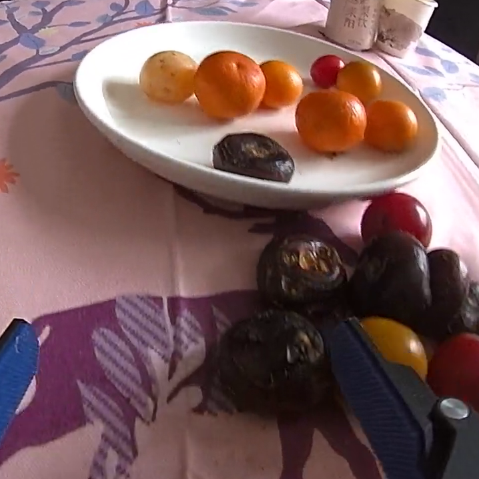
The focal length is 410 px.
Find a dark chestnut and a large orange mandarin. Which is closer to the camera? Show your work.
Dark chestnut: pixel (273, 365), depth: about 13.0 cm
Large orange mandarin: pixel (228, 85), depth: about 25.3 cm
Compare the depths: 13.0 < 25.3
Closer: dark chestnut
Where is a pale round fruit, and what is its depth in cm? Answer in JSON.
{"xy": [169, 73], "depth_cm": 26.5}
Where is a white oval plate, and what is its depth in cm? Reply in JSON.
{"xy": [169, 139], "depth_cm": 25.1}
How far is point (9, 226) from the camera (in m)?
0.20
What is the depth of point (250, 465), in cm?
12.6
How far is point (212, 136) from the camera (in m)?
0.26
